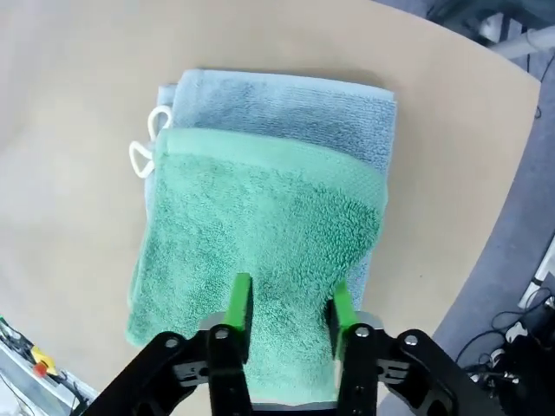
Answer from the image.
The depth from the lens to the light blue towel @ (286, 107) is 20.0 cm.
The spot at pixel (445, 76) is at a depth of 18.4 cm.
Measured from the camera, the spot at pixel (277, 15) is 19.5 cm away.
